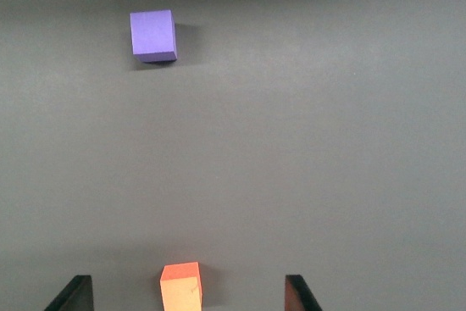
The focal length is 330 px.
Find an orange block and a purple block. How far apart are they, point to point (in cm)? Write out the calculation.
Orange block: pixel (181, 289), depth ≈ 52.5 cm
Purple block: pixel (153, 35), depth ≈ 48.0 cm
Difference across the image ≈ 39.1 cm
Depth difference = 52.5 - 48.0 = 4.5 cm
Total distance = √(difference across the image² + depth difference²) = √(39.1² + 4.5²) = 39.4 cm
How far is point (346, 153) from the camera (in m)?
0.557
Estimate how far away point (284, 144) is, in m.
0.556
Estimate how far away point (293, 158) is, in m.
0.559
